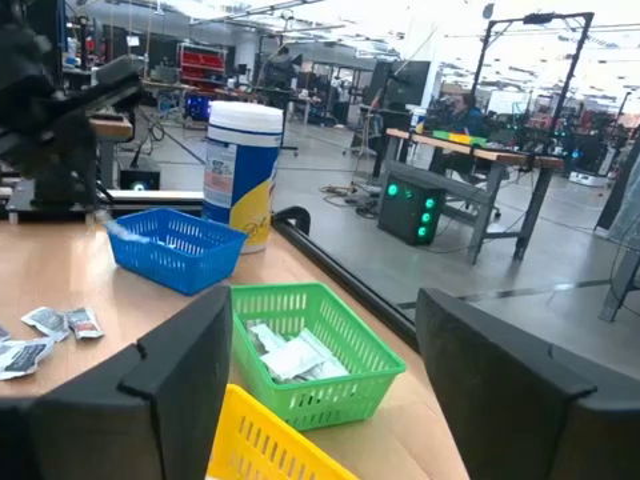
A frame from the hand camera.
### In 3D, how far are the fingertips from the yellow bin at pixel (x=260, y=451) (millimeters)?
194

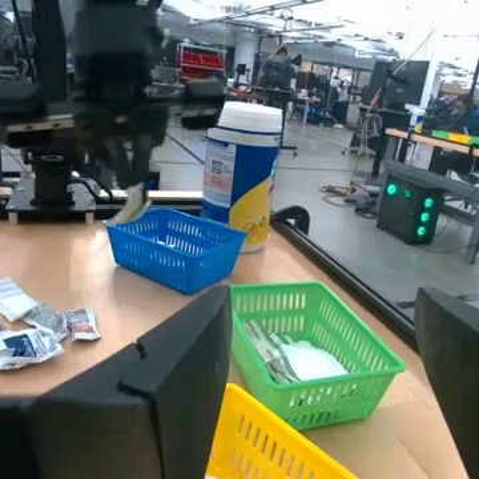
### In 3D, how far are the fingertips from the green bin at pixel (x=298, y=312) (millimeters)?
350

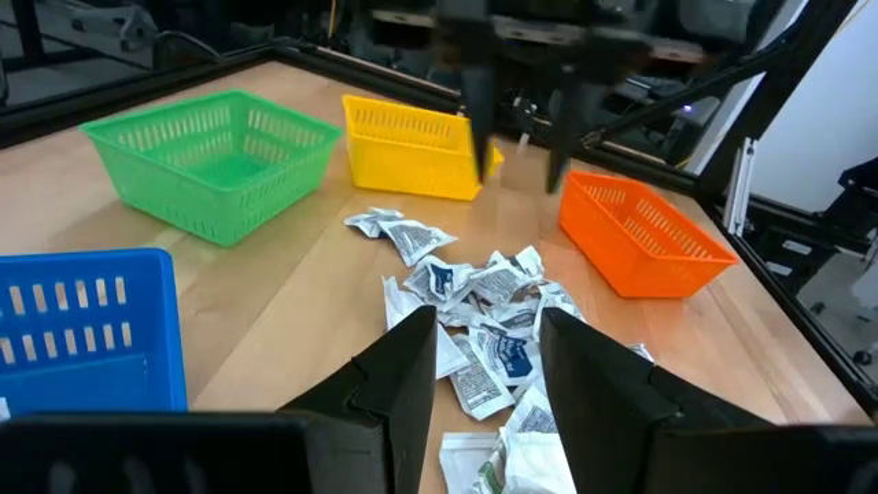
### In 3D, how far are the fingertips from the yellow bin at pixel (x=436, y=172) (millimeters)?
334

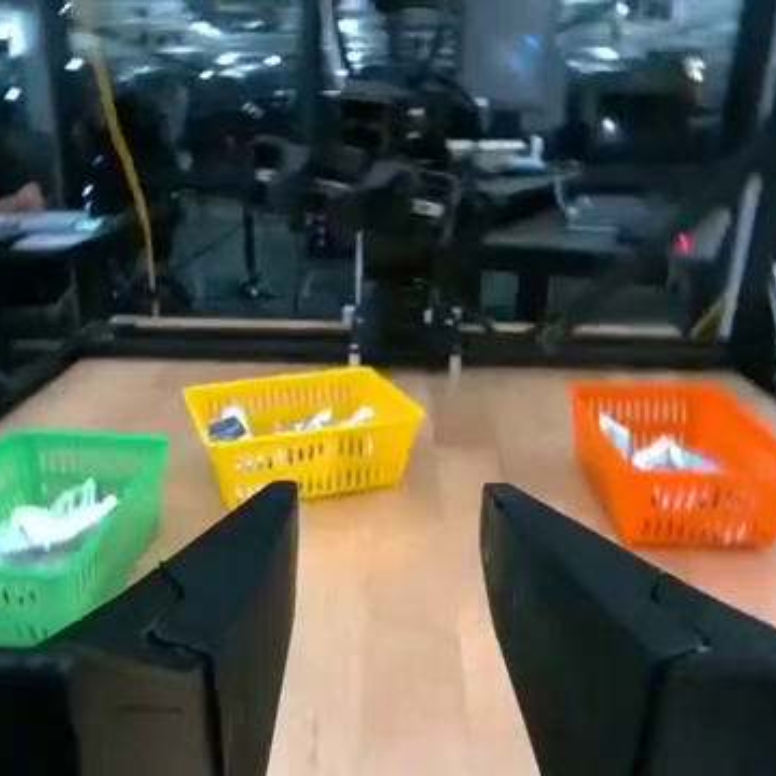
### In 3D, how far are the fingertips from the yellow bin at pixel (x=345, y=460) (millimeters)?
368

